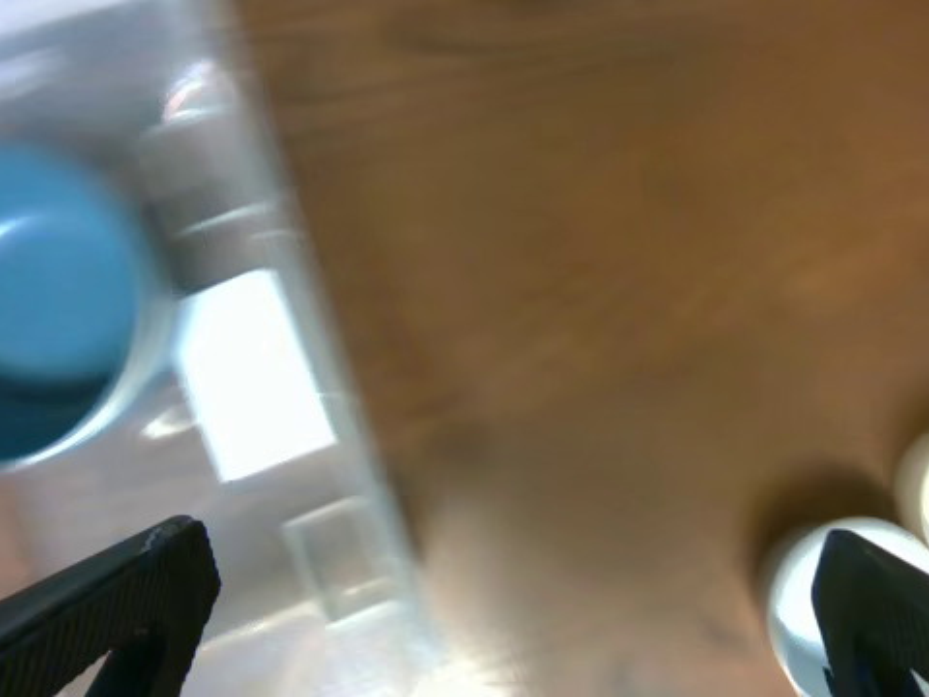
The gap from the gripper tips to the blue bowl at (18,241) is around 40.9 cm.
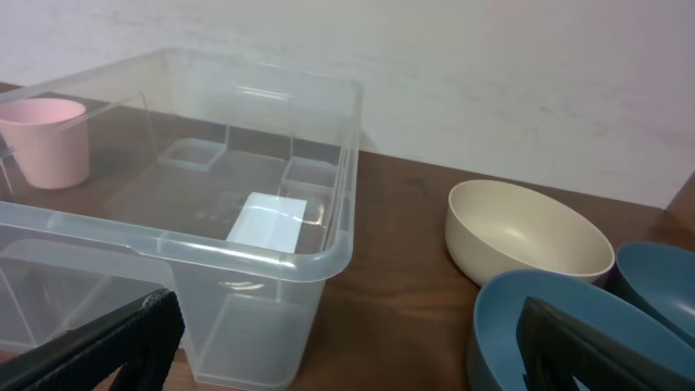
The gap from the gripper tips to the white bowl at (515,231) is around 41.7 cm.
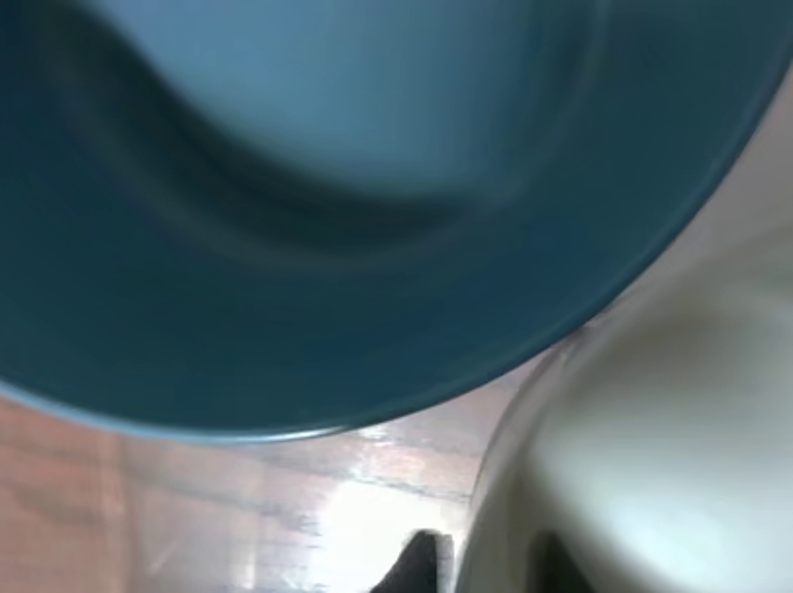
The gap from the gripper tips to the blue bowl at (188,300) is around 7.8 cm.
